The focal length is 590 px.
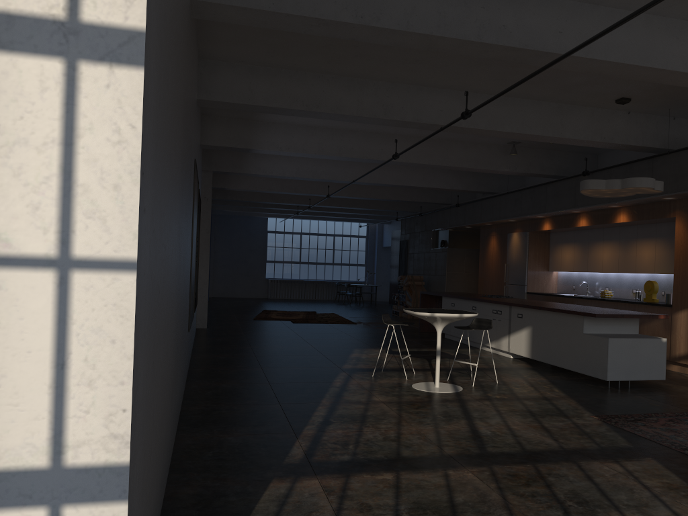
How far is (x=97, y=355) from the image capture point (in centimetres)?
180

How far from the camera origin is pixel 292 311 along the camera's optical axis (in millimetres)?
18879

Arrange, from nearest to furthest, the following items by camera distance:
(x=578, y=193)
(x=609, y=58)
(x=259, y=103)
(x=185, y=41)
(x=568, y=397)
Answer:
(x=185, y=41) → (x=609, y=58) → (x=568, y=397) → (x=259, y=103) → (x=578, y=193)

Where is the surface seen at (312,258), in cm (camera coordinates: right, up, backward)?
(-257, 58, -2700)

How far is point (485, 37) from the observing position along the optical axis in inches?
207

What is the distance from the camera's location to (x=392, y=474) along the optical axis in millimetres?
4159

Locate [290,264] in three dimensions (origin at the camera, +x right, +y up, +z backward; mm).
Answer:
(-3541, 298, -26749)

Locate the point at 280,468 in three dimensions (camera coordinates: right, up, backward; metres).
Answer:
(-0.62, -1.39, -4.19)

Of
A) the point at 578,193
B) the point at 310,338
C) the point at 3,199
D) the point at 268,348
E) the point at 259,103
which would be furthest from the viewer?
the point at 310,338

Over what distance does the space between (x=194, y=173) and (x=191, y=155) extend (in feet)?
4.05

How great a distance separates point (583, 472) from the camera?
434 centimetres

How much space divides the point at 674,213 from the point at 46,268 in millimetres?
9673

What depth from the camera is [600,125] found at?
29.2 feet

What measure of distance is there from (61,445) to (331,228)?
25.6 metres

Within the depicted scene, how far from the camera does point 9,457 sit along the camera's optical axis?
5.70 ft

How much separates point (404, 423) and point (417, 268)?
46.2ft

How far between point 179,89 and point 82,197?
81.0 inches

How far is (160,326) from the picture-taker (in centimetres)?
283

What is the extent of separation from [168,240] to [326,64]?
4.95 m

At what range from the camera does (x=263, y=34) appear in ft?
21.5

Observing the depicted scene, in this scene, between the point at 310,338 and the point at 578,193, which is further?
the point at 310,338

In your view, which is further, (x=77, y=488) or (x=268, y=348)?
(x=268, y=348)

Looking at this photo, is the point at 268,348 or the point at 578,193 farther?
the point at 578,193
